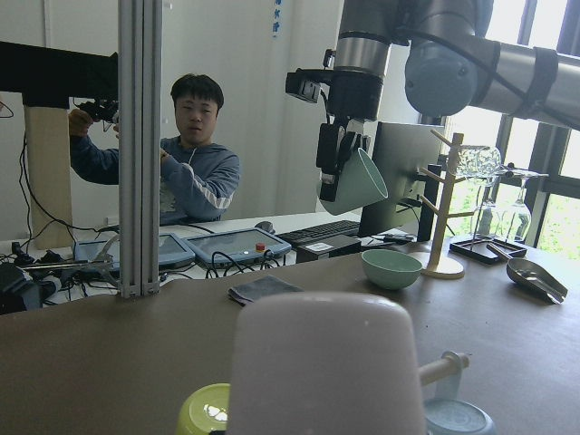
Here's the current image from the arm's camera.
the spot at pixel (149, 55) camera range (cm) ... 66.6
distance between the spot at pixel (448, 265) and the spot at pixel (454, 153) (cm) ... 28.4
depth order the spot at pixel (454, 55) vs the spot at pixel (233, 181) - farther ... spot at pixel (233, 181)
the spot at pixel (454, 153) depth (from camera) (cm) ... 99.5
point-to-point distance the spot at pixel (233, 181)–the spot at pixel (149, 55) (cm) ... 101.6
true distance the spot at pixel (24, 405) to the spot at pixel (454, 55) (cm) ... 64.7
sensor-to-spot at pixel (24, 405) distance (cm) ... 48.5
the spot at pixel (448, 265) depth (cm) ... 107.7
